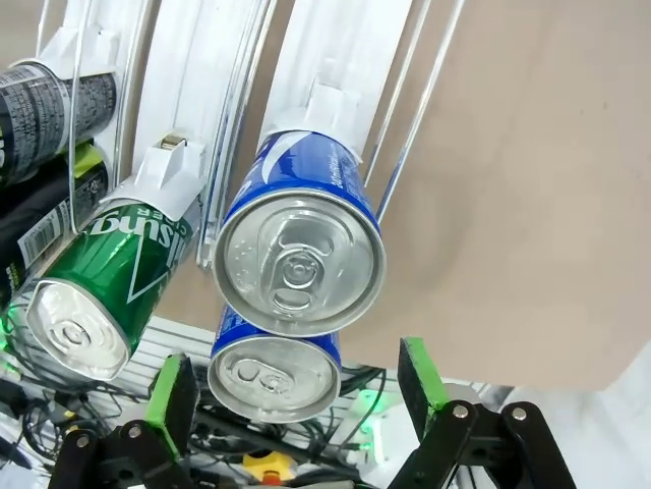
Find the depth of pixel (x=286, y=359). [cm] About 12.8 cm.
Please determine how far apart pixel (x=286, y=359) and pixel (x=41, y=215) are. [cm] About 14.3 cm.
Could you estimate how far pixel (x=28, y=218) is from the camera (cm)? About 13.8 cm.
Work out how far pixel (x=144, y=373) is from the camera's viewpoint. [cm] About 54.4 cm.
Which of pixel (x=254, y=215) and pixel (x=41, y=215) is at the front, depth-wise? Pixel (x=254, y=215).
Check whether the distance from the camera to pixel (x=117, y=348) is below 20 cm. Yes.
